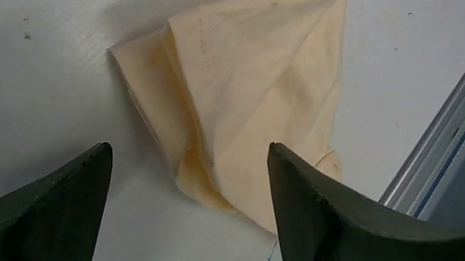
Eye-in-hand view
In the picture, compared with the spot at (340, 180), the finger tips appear higher.
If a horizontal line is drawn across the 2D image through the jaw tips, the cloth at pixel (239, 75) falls above it.
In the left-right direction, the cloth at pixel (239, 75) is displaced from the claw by 2.1cm to the right.
